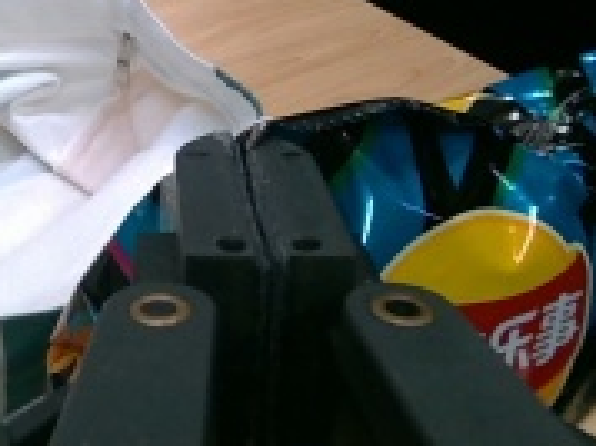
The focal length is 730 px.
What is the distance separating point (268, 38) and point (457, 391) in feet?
1.810

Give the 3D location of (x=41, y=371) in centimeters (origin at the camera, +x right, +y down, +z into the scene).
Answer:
(-8.4, 4.9, 23.2)

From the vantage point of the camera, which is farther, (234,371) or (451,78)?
(451,78)

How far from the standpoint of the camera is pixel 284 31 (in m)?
0.606

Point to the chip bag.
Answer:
(491, 254)

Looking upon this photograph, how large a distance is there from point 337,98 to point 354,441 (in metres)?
0.469

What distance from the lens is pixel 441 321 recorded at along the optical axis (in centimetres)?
7.5

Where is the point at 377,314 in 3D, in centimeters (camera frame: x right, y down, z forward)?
(0.8, 0.9, 7.6)

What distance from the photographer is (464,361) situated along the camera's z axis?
6.9cm

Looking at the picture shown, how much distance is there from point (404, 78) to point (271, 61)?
103mm

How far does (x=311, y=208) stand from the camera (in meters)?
0.094

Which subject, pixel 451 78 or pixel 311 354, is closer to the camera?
pixel 311 354

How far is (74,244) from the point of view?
0.293m

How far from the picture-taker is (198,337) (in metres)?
0.068

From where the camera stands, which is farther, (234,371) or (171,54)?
(171,54)

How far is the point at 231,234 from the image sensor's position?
0.086m

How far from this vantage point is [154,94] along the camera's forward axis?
401 mm

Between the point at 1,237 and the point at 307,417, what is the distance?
305 millimetres
